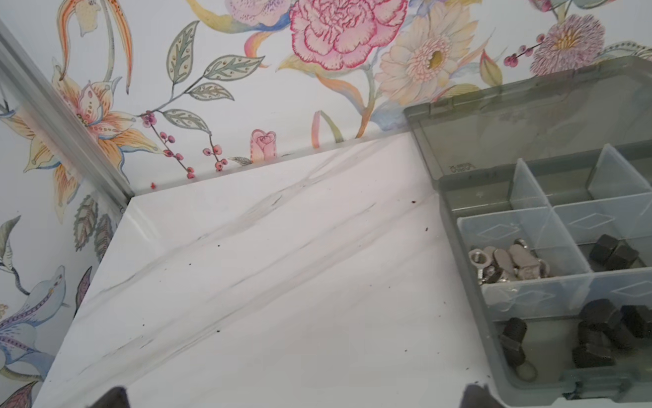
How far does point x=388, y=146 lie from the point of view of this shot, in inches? Somewhere near 19.4 in.
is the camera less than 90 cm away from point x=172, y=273 Yes.
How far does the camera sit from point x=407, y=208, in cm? 40.8 cm or so.
